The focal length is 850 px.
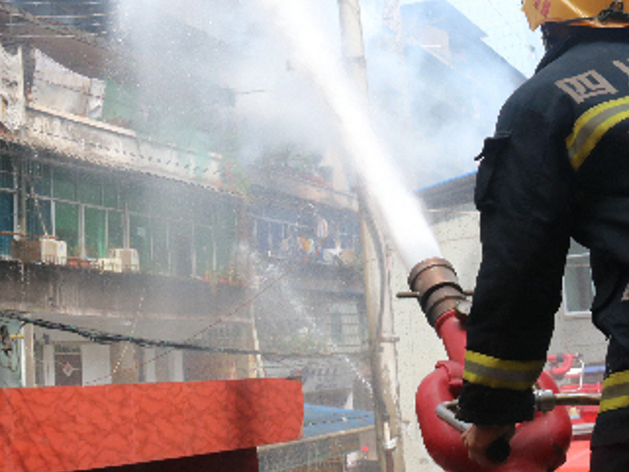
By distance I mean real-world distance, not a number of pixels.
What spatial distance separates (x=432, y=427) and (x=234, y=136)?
2676cm

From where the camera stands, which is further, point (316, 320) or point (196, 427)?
point (316, 320)

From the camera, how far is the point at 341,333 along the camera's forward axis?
33.6 meters

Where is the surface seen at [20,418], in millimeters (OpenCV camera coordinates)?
(-1833, 1139, 5160)

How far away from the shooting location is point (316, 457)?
2175 cm

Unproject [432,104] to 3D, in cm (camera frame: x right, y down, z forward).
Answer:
(639, -722, 4751)

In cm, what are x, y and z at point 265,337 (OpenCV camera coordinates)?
(-169, 348, 2901)

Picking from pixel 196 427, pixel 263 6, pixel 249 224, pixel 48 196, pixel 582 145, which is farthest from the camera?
pixel 249 224

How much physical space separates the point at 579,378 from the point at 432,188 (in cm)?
528

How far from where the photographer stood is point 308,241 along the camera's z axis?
32.7 m

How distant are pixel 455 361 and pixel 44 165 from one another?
19.9 metres

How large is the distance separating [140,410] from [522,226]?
4.53 meters

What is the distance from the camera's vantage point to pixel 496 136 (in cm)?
207

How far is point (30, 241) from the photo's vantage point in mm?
20274

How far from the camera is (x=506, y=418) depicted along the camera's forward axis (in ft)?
6.75

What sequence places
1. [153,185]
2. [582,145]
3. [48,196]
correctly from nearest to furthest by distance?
[582,145], [48,196], [153,185]

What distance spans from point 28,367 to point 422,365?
9351 mm

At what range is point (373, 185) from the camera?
1057 cm

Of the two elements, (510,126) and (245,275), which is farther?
(245,275)

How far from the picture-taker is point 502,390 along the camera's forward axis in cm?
202

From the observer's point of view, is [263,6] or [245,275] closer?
[263,6]

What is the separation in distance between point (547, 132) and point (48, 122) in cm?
2068

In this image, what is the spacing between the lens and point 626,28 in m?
2.28
